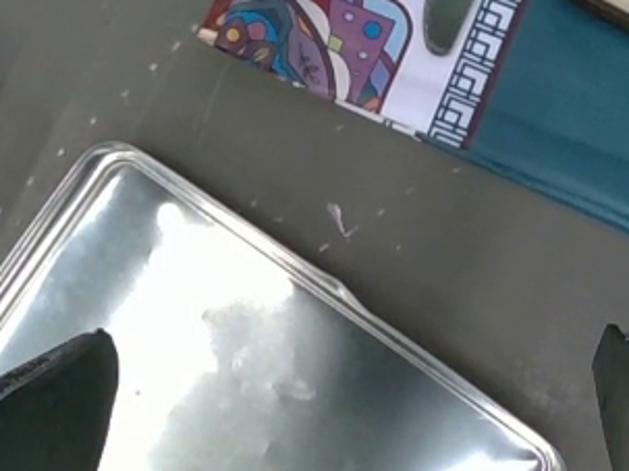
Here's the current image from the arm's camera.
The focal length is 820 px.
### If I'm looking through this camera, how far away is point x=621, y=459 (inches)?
5.2 inches.

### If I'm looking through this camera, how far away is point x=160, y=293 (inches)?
11.1 inches.

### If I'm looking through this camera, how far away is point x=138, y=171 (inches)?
11.2 inches.

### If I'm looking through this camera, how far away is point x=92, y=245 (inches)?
11.2 inches.

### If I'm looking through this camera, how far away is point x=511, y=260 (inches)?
10.7 inches.

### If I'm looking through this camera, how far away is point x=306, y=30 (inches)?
10.7 inches.

